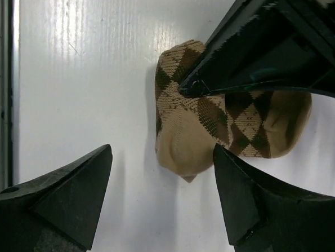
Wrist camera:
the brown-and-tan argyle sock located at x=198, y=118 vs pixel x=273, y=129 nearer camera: the brown-and-tan argyle sock located at x=198, y=118
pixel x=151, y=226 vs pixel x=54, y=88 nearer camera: pixel x=54, y=88
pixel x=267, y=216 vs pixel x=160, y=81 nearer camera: pixel x=267, y=216
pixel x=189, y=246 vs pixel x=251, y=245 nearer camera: pixel x=251, y=245
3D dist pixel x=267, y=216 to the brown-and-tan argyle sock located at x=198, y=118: 4 inches
